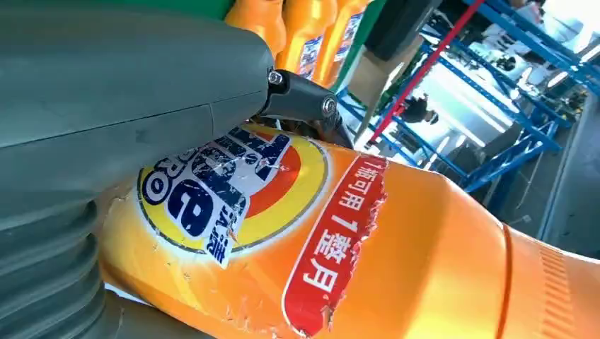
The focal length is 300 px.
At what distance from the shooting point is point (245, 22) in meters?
0.314

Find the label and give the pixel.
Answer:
(234, 186)
